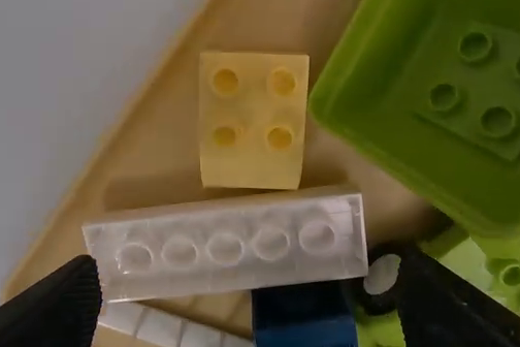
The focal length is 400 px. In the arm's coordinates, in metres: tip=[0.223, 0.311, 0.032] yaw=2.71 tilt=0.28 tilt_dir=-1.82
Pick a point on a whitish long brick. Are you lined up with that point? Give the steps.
Whitish long brick: at (226, 248)
Spot straight below the gripper: (255, 208)
Gap right in the picture ≈ -0.011 m
Gap up in the picture ≈ -0.015 m
Picture right, in the arm's axes = (cos(yaw), sin(yaw)) = (cos(2.71), sin(2.71)) = (-0.908, 0.418)
Picture up, in the arm's axes = (-sin(yaw), cos(yaw)) = (-0.418, -0.908)
Move = gap right · picture right + gap up · picture up = -0.011 · (-0.908, 0.418) + (-0.015) · (-0.418, -0.908) = (0.016, 0.009) m
Target = tip + move = (0.223, 0.311) + (0.016, 0.009) = (0.239, 0.320) m
Length of the move = √(0.016² + 0.009²) = 0.018 m
Lined up (within 0.02 m)? 0.018 < 0.02, so yes
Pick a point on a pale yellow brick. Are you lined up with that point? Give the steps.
Pale yellow brick: at (254, 121)
Spot straight below the gripper: (255, 208)
Gap right in the picture ≈ -0.001 m
Gap up in the picture ≈ 0.030 m
Picture right, in the arm's axes = (cos(yaw), sin(yaw)) = (cos(2.71), sin(2.71)) = (-0.908, 0.418)
Picture up, in the arm's axes = (-sin(yaw), cos(yaw)) = (-0.418, -0.908)
Move = gap right · picture right + gap up · picture up = -0.001 · (-0.908, 0.418) + 0.030 · (-0.418, -0.908) = (-0.012, -0.028) m
Target = tip + move = (0.223, 0.311) + (-0.012, -0.028) = (0.211, 0.283) m
Length of the move = √((-0.012)² + (-0.028)²) = 0.030 m
Lined up (within 0.02 m)? 0.030 ≥ 0.02, so no
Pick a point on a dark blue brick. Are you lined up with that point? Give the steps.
Dark blue brick: at (305, 333)
Spot straight below the gripper: (255, 208)
Gap right in the picture ≈ 0.016 m
Gap up in the picture ≈ -0.037 m
Picture right, in the arm's axes = (cos(yaw), sin(yaw)) = (cos(2.71), sin(2.71)) = (-0.908, 0.418)
Picture up, in the arm's axes = (-sin(yaw), cos(yaw)) = (-0.418, -0.908)
Move = gap right · picture right + gap up · picture up = 0.016 · (-0.908, 0.418) + (-0.037) · (-0.418, -0.908) = (0.001, 0.040) m
Target = tip + move = (0.223, 0.311) + (0.001, 0.040) = (0.224, 0.351) m
Length of the move = √(0.001² + 0.040²) = 0.040 m
Lined up (within 0.02 m)? 0.040 ≥ 0.02, so no
